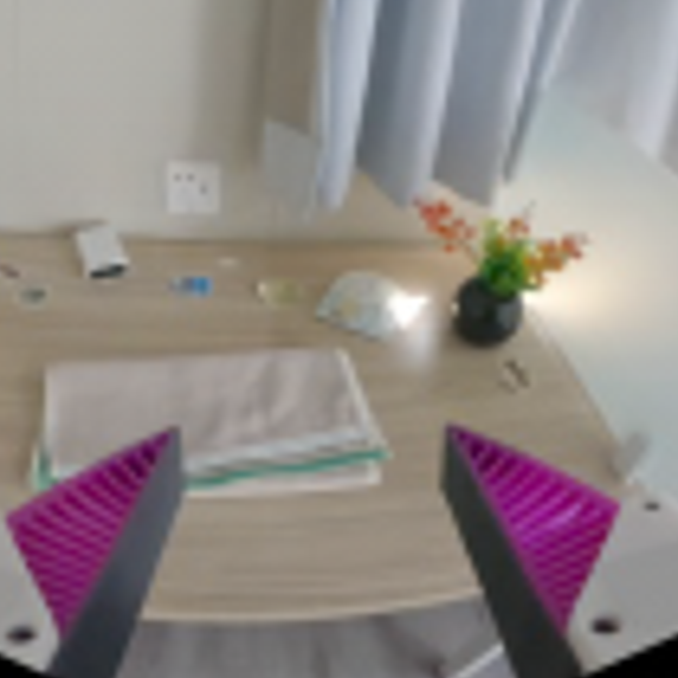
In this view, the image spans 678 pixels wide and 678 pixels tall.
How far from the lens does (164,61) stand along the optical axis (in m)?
0.702

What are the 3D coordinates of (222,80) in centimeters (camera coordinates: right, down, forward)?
(-16.8, -36.6, 73.9)

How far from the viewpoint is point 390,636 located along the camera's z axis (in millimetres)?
1246

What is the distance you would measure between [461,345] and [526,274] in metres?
0.141

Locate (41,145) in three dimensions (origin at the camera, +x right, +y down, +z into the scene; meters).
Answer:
(-0.459, -0.280, 0.746)

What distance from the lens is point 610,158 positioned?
0.648 m

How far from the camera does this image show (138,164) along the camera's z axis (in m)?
0.801

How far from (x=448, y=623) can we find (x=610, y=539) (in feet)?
4.588

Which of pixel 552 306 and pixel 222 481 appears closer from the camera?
pixel 222 481

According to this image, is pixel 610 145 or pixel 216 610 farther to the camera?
pixel 610 145

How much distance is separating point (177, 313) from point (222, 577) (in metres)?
0.392

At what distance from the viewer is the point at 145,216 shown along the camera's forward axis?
2.823 ft

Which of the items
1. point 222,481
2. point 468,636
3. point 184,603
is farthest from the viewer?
point 468,636

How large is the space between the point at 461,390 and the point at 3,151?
0.768 metres

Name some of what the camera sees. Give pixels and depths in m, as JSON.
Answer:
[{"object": "light wooden table", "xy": [16, 384], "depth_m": 0.604}]

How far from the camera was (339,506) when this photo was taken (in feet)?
1.872

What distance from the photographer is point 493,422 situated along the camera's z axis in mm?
689

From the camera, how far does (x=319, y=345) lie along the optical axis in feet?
2.476
